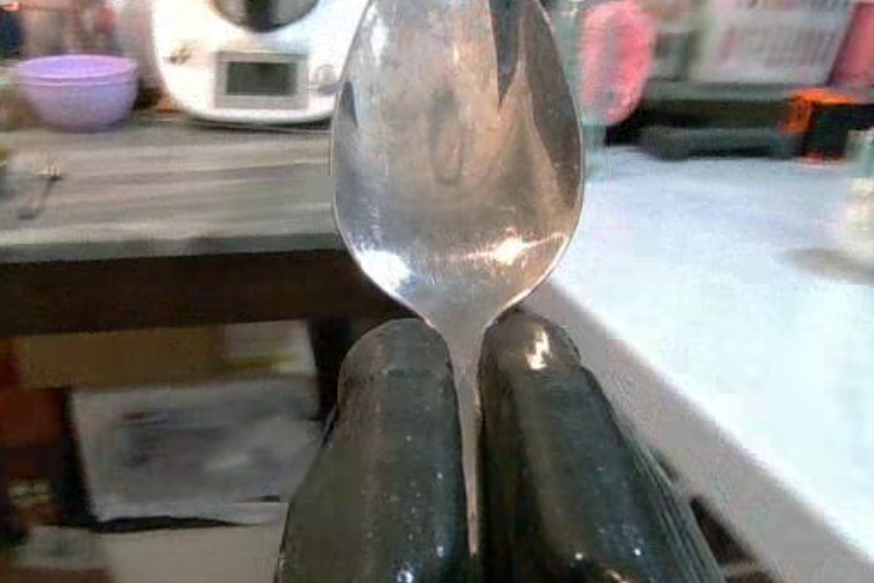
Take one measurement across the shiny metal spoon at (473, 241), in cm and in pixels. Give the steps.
True size ≈ 3.8 cm
Endpoints: (345, 241), (568, 241)
Size in the image = 568 − 345 = 223 px
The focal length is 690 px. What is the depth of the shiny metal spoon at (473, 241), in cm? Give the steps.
Depth = focal length × true size / size in the image = 690 × 3.8 / 223 = 11.8 cm
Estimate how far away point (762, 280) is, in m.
0.51
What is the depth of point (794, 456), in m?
0.31
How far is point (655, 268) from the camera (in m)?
0.53
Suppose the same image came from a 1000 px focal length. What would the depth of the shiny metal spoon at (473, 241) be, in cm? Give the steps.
Depth = focal length × true size / size in the image = 1000 × 3.8 / 223 = 17.0 cm
